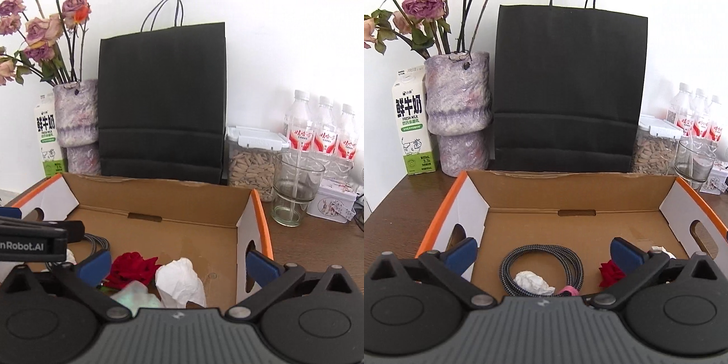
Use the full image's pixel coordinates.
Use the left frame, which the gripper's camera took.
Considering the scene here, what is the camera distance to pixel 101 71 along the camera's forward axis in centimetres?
35.5

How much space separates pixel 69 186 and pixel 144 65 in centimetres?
26.1

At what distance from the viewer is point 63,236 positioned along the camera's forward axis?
4.16 inches

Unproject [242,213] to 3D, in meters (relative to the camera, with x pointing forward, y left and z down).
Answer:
(0.296, -0.089, 0.046)

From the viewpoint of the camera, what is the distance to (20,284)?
5.9cm

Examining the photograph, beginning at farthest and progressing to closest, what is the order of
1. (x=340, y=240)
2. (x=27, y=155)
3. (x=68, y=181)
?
1. (x=27, y=155)
2. (x=68, y=181)
3. (x=340, y=240)

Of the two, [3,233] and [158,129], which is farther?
[158,129]

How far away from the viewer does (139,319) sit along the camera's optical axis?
49 mm

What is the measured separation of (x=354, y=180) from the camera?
0.36 metres

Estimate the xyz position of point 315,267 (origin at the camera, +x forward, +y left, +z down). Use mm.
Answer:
(226, -186, 112)

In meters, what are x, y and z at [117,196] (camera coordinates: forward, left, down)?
(0.330, 0.106, 0.023)

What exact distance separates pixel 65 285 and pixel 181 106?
1.095 ft

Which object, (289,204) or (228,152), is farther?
(228,152)

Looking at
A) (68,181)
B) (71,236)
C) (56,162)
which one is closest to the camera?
(71,236)

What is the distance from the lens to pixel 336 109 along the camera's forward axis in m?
0.35

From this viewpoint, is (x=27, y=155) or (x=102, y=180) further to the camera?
(x=27, y=155)

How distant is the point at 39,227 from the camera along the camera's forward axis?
0.10 m

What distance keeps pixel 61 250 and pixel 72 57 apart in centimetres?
40.2

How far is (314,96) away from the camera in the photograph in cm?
36.1

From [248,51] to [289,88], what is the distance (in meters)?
0.12

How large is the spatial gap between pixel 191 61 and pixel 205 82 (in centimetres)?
4.4

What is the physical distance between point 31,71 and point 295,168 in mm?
572

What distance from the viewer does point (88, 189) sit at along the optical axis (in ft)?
1.10
